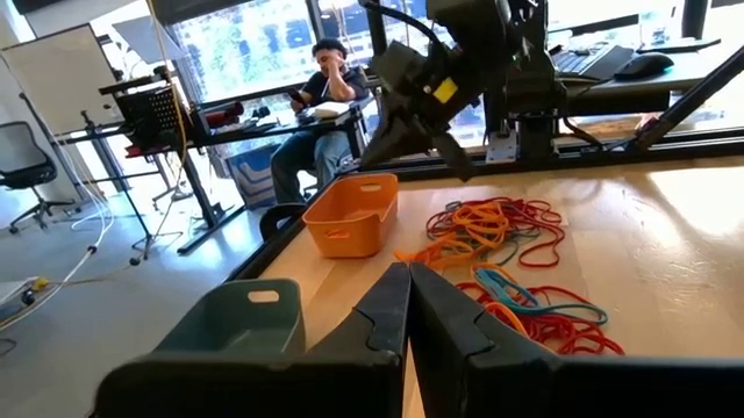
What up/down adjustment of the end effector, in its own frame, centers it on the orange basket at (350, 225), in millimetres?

The gripper should go 117 mm down.

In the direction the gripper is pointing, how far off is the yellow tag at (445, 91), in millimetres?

294 mm forward.

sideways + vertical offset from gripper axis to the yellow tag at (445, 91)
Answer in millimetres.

The gripper should go 59 mm right and 42 mm up.

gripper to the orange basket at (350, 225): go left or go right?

Going by the photo, left.

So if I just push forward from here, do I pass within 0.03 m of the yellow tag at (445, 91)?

No

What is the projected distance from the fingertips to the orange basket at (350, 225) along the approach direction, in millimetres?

Something like 331 mm.

